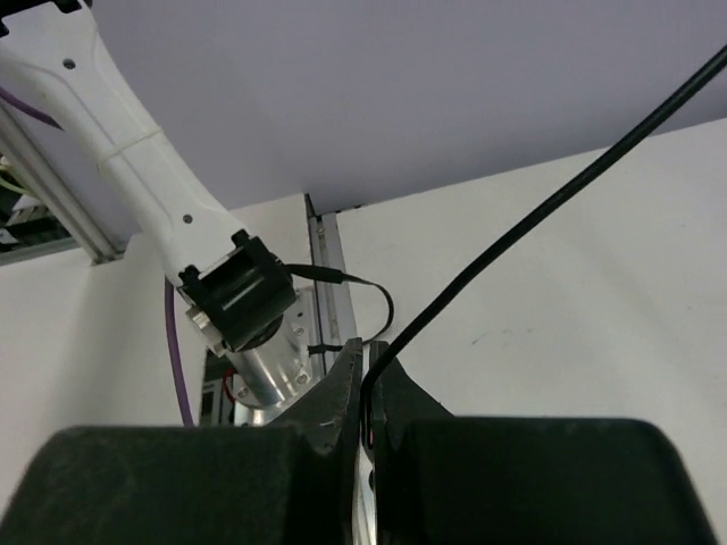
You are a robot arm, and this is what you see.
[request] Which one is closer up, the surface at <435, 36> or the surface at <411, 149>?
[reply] The surface at <435, 36>.
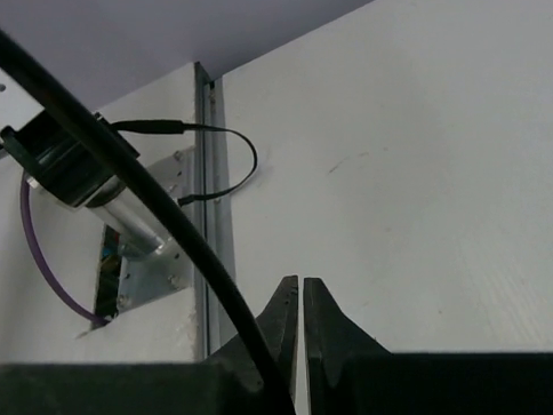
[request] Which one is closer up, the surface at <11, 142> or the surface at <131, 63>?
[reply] The surface at <11, 142>.
